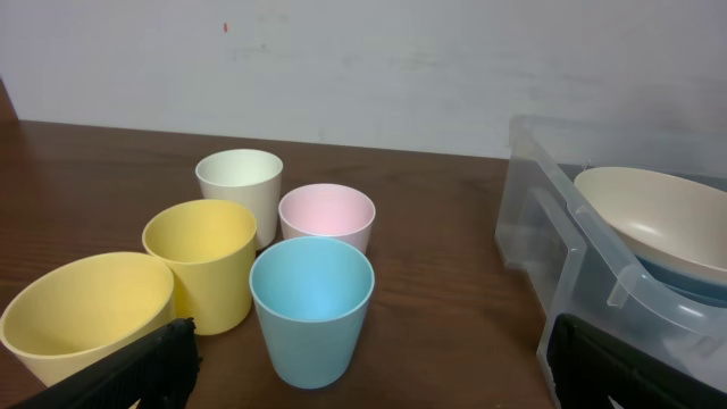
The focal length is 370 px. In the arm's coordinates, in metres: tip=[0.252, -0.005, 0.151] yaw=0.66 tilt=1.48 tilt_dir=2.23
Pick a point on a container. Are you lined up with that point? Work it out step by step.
Container: pixel (683, 325)
Going straight down, the gripper lands: below the picture
Offset right in the picture ≈ 0.141 m
Offset up in the picture ≈ 0.044 m
Picture right, in the arm's axes = (cos(yaw), sin(yaw)) = (cos(0.66), sin(0.66)) = (0.790, 0.613)
Picture up, in the arm's axes = (-sin(yaw), cos(yaw)) = (-0.613, 0.790)
Move = offset right × picture right + offset up × picture up = 0.141 × (0.790, 0.613) + 0.044 × (-0.613, 0.790) = (0.084, 0.121) m
New position = tip + move = (0.252, -0.005) + (0.084, 0.121) = (0.336, 0.116) m
Length of the move = √(0.084² + 0.121²) = 0.147 m
Lined up (within 0.02 m)? 0.147 ≥ 0.02, so no
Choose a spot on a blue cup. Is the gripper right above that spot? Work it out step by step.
Blue cup: pixel (311, 274)
Going straight down, the gripper lands: below the picture
Offset right in the picture ≈ -0.029 m
Offset up in the picture ≈ 0.142 m
Picture right, in the arm's axes = (cos(yaw), sin(yaw)) = (cos(0.66), sin(0.66)) = (0.790, 0.613)
Picture up, in the arm's axes = (-sin(yaw), cos(yaw)) = (-0.613, 0.790)
Move = offset right × picture right + offset up × picture up = -0.029 × (0.790, 0.613) + 0.142 × (-0.613, 0.790) = (-0.110, 0.094) m
New position = tip + move = (0.252, -0.005) + (-0.110, 0.094) = (0.142, 0.089) m
Length of the move = √((-0.110)² + 0.094²) = 0.145 m
Lined up (within 0.02 m)? 0.145 ≥ 0.02, so no
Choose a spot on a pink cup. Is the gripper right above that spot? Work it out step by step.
Pink cup: pixel (324, 209)
Going straight down, the gripper lands: below the picture
Offset right in the picture ≈ -0.028 m
Offset up in the picture ≈ 0.219 m
Picture right, in the arm's axes = (cos(yaw), sin(yaw)) = (cos(0.66), sin(0.66)) = (0.790, 0.613)
Picture up, in the arm's axes = (-sin(yaw), cos(yaw)) = (-0.613, 0.790)
Move = offset right × picture right + offset up × picture up = -0.028 × (0.790, 0.613) + 0.219 × (-0.613, 0.790) = (-0.156, 0.156) m
New position = tip + move = (0.252, -0.005) + (-0.156, 0.156) = (0.096, 0.151) m
Length of the move = √((-0.156)² + 0.156²) = 0.221 m
Lined up (within 0.02 m)? 0.221 ≥ 0.02, so no
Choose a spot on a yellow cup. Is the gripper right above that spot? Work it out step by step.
Yellow cup: pixel (198, 236)
Going straight down, the gripper lands: below the picture
Offset right in the picture ≈ -0.125 m
Offset up in the picture ≈ 0.175 m
Picture right, in the arm's axes = (cos(yaw), sin(yaw)) = (cos(0.66), sin(0.66)) = (0.790, 0.613)
Picture up, in the arm's axes = (-sin(yaw), cos(yaw)) = (-0.613, 0.790)
Move = offset right × picture right + offset up × picture up = -0.125 × (0.790, 0.613) + 0.175 × (-0.613, 0.790) = (-0.206, 0.062) m
New position = tip + move = (0.252, -0.005) + (-0.206, 0.062) = (0.046, 0.057) m
Length of the move = √((-0.206)² + 0.062²) = 0.215 m
Lined up (within 0.02 m)? 0.215 ≥ 0.02, so no
